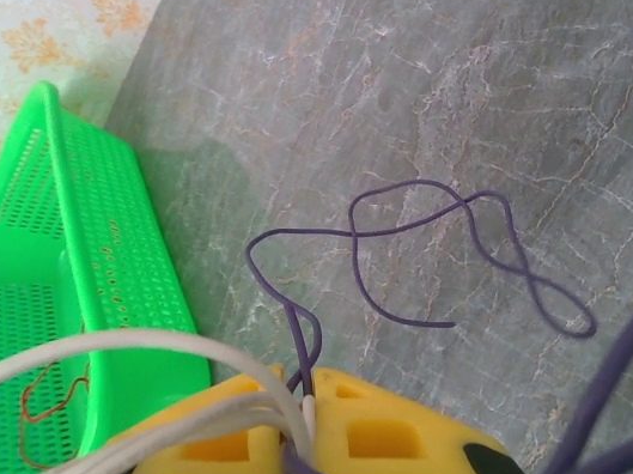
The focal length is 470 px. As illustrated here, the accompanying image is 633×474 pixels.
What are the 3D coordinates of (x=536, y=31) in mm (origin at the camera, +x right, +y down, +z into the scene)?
(98, -91, 205)

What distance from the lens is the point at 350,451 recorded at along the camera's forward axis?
71mm

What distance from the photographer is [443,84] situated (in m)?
0.234

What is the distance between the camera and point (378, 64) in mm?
265

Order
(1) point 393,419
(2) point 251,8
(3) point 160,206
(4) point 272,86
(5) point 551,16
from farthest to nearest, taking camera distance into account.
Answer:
(3) point 160,206 > (2) point 251,8 > (4) point 272,86 > (5) point 551,16 > (1) point 393,419

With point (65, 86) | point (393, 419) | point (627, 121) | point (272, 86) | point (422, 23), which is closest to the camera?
point (393, 419)

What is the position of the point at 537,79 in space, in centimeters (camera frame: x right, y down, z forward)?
(9.6, -6.8, 20.2)

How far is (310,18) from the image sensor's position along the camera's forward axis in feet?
1.028

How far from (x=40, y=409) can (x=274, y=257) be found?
0.304m

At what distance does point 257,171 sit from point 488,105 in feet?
0.541

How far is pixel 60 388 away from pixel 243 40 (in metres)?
0.375

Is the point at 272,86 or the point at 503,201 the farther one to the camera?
the point at 272,86

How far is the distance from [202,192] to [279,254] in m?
0.110

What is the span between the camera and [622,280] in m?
0.171

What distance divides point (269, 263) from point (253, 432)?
0.231 meters

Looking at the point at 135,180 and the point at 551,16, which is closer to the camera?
the point at 551,16

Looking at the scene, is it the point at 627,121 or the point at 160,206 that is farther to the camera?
the point at 160,206

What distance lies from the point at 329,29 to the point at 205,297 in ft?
0.679

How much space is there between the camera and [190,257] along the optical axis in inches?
14.50

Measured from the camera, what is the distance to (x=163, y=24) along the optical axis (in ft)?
1.568

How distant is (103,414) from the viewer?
230 mm

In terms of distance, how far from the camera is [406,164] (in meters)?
0.242

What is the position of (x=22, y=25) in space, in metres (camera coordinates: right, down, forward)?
(-0.295, -0.212, 0.447)
